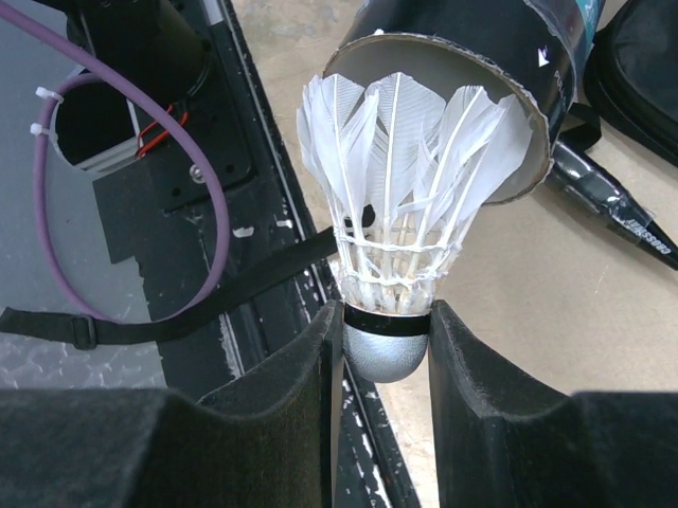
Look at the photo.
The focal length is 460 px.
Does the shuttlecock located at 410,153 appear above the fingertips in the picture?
Yes.

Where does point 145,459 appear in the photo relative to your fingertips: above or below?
Below.

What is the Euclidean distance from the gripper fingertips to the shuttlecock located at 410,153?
Approx. 54 millimetres.

